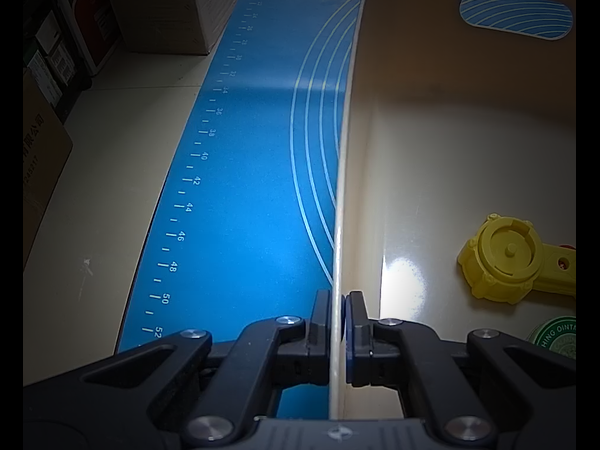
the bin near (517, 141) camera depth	27.4 centimeters.
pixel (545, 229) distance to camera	24.1 centimeters.
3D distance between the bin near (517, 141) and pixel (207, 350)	26.7 centimeters.
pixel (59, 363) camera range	65.8 centimeters.
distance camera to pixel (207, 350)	8.5 centimeters.
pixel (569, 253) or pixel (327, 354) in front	Pixel (327, 354).
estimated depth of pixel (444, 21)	25.1 centimeters.
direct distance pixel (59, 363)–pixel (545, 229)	74.6 centimeters.
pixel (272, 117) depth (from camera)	29.1 centimeters.
